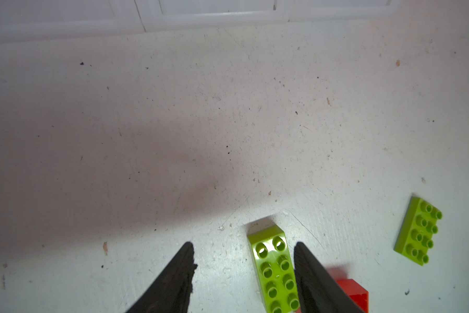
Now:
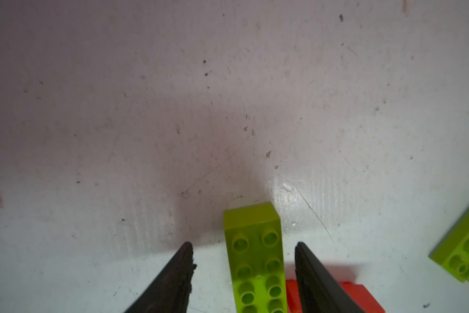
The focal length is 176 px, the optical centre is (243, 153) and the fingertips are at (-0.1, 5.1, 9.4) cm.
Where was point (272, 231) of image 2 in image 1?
[281, 240]
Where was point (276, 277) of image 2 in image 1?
[289, 274]
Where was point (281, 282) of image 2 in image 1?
[292, 277]
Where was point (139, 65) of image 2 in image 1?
[192, 154]
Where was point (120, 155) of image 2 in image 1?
[181, 208]
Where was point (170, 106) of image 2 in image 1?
[210, 173]
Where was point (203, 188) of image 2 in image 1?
[232, 222]
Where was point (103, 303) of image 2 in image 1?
out of view
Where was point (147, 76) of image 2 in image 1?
[196, 159]
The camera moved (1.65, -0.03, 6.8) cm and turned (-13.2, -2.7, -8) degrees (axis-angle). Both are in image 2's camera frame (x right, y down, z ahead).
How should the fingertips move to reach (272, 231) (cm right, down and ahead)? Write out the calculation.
Match in image 1: (281, 240)
Lens distortion: small, but non-square pixels can throw off triangulation
Depth by eye ≈ 9.4 cm
Right of the camera ≈ 1.5 cm
Down from the camera ≈ 3.9 cm
From the fingertips = (right, down, depth) − fingertips = (1.5, 3.9, 9.4) − (-0.1, 5.1, 9.4) = (1.6, -1.2, 0.0) cm
Would the fingertips close on that exact spot? maybe
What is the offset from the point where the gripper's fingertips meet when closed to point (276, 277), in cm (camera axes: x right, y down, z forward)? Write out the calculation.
Match in image 1: (289, 274)
Lens distortion: small
Without the rotation = (289, 274) rotated by (13.2, 2.7, 8) degrees = (279, 228)
Parallax in y = 228 − 277 = -49 px
Pixels from centre = 228 − 153 = 75 px
Depth = (focal length × move down − pixels from centre × move ahead) / parallax = (176 × (-0.03) − 75 × 6.8) / (-49) = (-5.28 − 510) / (-49) = -515.28 / (-49) = 10.5 cm
Right of the camera ≈ 2.0 cm
Down from the camera ≈ 6.9 cm
From the fingertips = (right, down, depth) − fingertips = (2.0, 6.9, 10.5) − (-0.1, 5.1, 9.4) = (2.1, 1.8, 1.1) cm
Would the fingertips close on that exact spot? no
